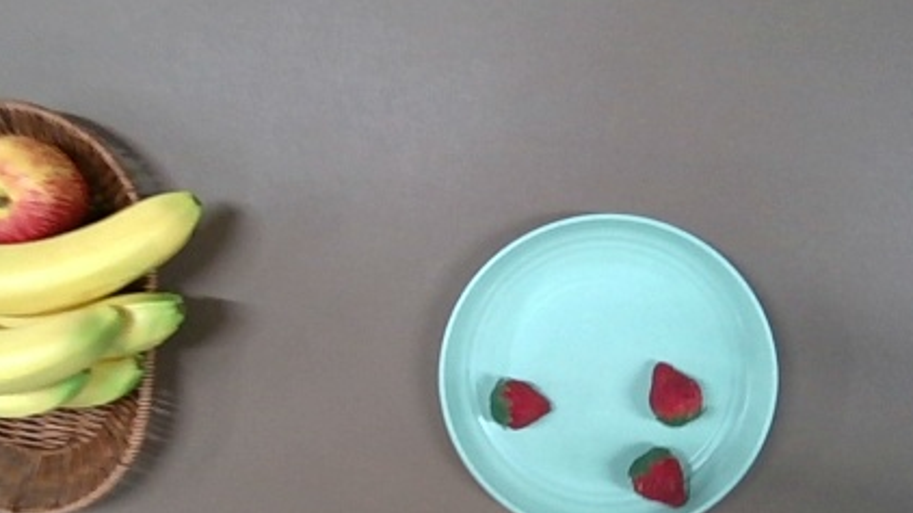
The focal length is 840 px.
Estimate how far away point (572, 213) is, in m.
0.51
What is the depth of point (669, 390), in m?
0.49
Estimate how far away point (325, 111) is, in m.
0.53
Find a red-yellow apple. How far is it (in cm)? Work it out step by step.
Location: (16, 187)
Edges: (18, 137), (18, 241)
Size in the image = 241 - 137 = 104 px
Actual size ≈ 6.2 cm
Depth = focal length × actual size / size in the image = 840 × 6.2 / 104 = 50.1 cm
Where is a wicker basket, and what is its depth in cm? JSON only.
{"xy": [44, 466], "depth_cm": 59.0}
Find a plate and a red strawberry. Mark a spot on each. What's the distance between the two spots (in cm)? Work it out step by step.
Plate: at (591, 299), depth ≈ 51.7 cm
Red strawberry: at (658, 477), depth ≈ 50.1 cm
Gap in the image plane ≈ 11.3 cm
Depth gap = 51.7 - 50.1 = 1.6 cm
Straight-line distance = √(gap in the image plane² + depth gap²) = √(11.3² + 1.6²) = 11.4 cm
